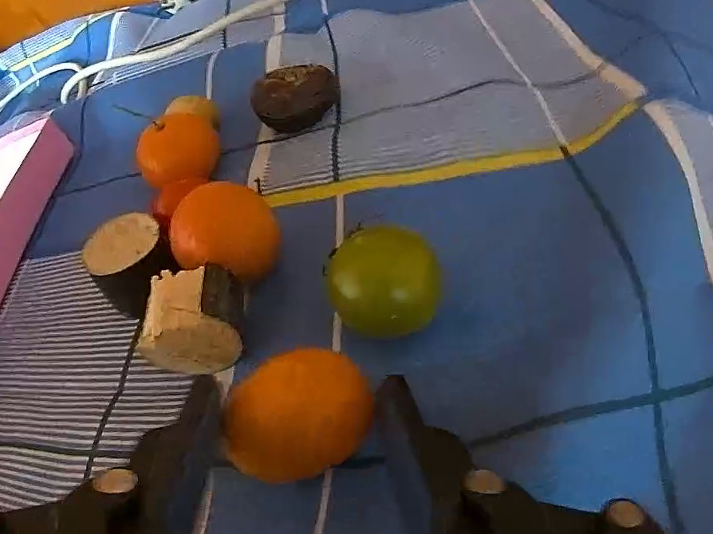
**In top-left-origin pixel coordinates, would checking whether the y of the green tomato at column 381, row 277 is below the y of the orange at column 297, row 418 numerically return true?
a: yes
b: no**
a

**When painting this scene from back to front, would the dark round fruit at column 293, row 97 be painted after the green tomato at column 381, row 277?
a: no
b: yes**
a

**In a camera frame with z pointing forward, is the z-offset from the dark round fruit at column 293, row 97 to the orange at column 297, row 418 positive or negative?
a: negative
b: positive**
a

